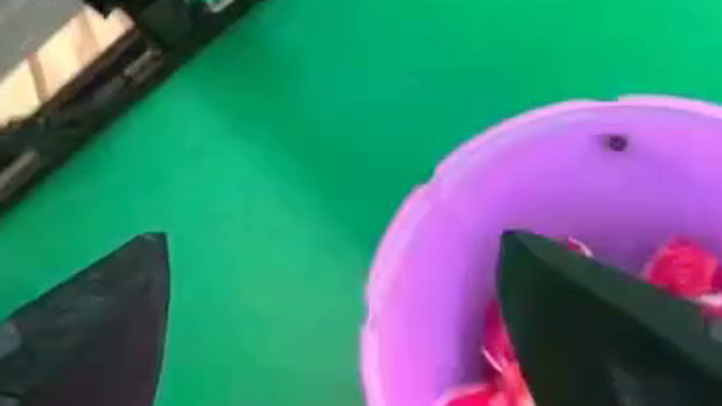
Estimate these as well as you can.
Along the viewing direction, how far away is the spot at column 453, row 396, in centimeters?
31.4 cm from the camera.
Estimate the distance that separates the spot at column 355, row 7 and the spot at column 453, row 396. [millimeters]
Around 319 mm, point to point.
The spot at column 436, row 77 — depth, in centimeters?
Close to 46.5 cm.
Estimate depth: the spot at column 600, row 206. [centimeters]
31.6 cm.
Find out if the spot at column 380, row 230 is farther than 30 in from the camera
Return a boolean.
false
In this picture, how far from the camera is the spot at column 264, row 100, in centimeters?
51.9 cm, roughly.
